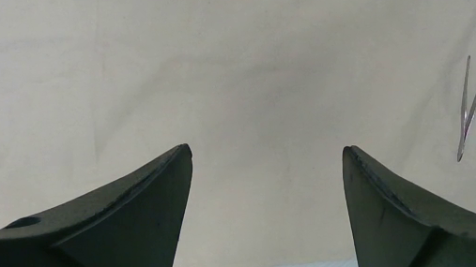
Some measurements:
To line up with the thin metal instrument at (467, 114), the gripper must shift right.
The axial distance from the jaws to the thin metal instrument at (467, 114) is 14.2 centimeters.
